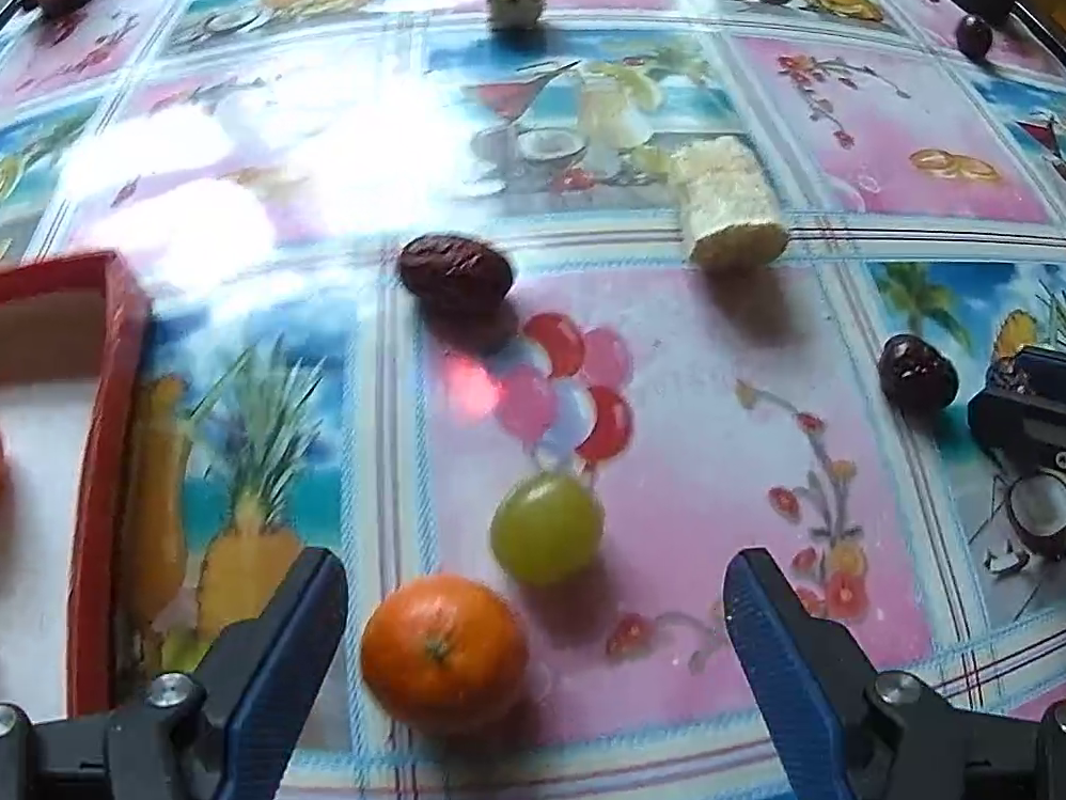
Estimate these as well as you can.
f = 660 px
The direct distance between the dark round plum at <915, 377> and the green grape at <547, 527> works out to 11cm.
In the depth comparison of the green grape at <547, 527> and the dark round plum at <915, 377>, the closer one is the green grape.
